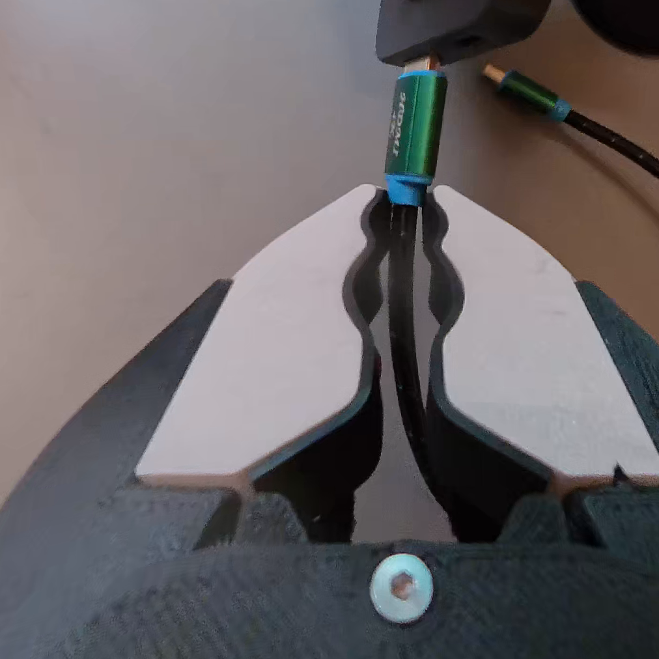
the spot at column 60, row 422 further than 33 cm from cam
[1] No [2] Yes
[1]
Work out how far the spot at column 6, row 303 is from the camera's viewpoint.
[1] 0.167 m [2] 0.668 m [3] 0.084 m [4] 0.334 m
[1]
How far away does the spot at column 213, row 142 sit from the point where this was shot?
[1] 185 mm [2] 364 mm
[1]
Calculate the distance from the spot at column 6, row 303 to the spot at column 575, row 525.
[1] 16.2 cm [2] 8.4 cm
[1]
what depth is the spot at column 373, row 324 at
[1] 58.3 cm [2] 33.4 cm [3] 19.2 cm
[3]
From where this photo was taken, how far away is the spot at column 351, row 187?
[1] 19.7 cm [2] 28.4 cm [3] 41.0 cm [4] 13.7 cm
[1]
